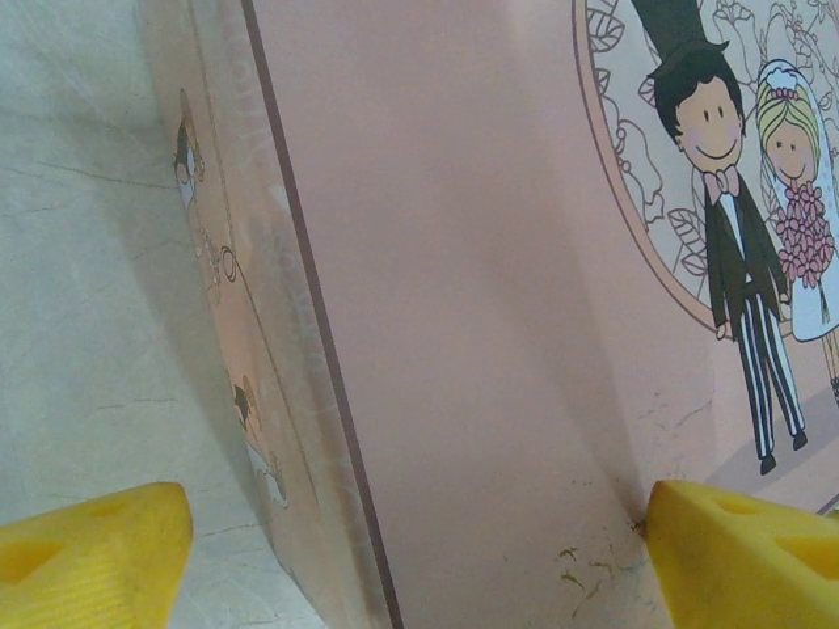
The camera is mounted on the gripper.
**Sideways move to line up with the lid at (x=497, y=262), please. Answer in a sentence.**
The arm's lateral step to align the jaws with the lid at (x=497, y=262) is 1.2 centimetres right.

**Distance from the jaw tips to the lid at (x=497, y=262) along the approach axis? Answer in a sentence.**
The approach-axis offset between the TCP and the lid at (x=497, y=262) is 0.7 centimetres.

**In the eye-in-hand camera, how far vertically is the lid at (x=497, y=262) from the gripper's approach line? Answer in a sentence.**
In the gripper frame, the vertical correction needed to align with the lid at (x=497, y=262) is 4.5 centimetres up.

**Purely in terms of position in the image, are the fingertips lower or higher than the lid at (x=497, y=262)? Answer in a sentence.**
The fingertips are lower in the image.

